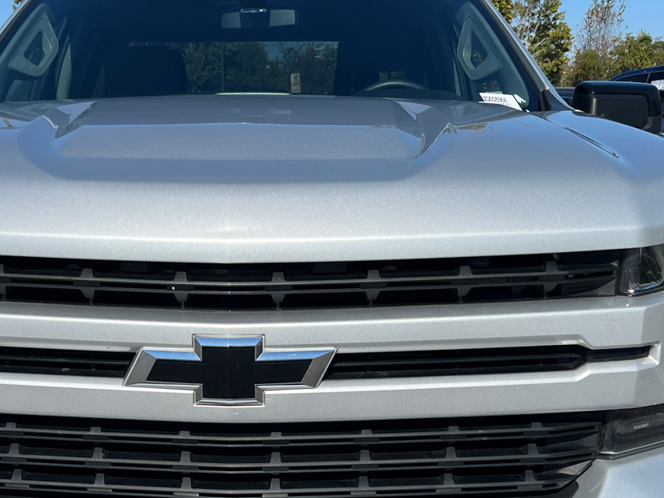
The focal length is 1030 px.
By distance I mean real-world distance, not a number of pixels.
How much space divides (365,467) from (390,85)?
1.70 metres

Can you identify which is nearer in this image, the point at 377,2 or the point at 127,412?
the point at 127,412

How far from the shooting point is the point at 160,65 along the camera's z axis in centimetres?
317

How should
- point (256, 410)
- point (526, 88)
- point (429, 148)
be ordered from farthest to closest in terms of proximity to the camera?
point (526, 88)
point (429, 148)
point (256, 410)

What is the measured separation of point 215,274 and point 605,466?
31.0 inches

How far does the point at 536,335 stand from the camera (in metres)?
1.78

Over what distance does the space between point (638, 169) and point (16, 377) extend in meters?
1.23

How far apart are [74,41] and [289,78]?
709mm

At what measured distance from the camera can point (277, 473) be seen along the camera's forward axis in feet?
5.73

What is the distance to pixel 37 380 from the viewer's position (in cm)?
172

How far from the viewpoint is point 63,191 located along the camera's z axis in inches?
69.4

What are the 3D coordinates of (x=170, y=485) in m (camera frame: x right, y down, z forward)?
(-0.28, 0.41, 1.75)

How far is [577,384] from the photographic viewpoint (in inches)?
71.2

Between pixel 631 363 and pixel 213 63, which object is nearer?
pixel 631 363

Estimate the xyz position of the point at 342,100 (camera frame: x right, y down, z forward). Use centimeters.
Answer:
(3, -38, 270)

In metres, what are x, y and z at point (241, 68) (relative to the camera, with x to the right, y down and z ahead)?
(-0.28, -0.56, 3.24)

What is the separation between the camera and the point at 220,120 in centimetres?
228

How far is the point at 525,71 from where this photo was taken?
127 inches

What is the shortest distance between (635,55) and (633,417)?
6477 cm

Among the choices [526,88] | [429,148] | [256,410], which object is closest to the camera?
[256,410]

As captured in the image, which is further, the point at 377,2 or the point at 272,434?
the point at 377,2

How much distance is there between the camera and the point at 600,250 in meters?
1.83

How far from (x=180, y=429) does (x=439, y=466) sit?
46 cm
